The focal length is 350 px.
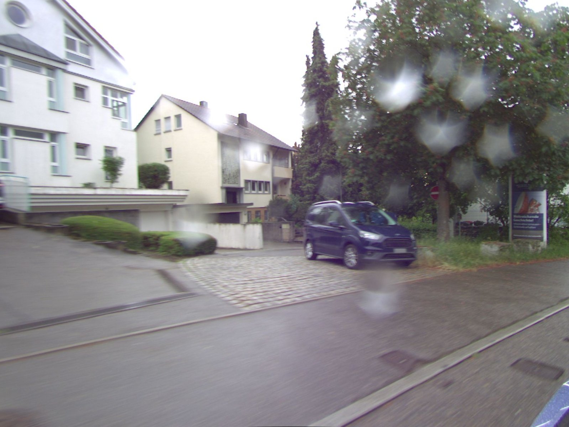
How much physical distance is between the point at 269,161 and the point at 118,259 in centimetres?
2580

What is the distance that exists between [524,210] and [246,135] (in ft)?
69.8

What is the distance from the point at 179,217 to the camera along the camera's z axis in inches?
842

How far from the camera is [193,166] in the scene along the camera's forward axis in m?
28.6

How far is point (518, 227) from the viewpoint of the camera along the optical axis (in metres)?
13.5

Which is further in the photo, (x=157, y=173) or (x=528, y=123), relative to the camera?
(x=157, y=173)

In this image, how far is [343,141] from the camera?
11.6 m

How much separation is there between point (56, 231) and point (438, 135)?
1056 cm

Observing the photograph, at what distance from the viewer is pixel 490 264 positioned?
898 cm

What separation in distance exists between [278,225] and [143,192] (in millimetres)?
9402

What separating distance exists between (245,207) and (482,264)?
18885 mm

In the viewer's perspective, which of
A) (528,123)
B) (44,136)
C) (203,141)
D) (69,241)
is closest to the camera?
(69,241)

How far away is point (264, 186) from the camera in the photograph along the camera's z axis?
106ft

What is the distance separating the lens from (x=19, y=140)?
46.9ft

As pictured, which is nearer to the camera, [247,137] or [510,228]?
[510,228]

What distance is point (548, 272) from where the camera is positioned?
321 inches

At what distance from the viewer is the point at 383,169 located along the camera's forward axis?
13.6m

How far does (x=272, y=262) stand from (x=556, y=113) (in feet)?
26.9

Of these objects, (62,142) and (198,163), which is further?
(198,163)

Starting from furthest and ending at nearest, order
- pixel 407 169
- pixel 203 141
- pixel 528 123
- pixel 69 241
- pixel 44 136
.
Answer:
pixel 203 141
pixel 44 136
pixel 407 169
pixel 528 123
pixel 69 241

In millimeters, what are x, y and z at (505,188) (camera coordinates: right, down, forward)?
(9823, -1056, 15483)

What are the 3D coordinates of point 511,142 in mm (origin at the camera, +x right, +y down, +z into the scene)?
(7217, -2183, 11046)

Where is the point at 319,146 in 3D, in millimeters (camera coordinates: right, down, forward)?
(2707, -4926, 26785)
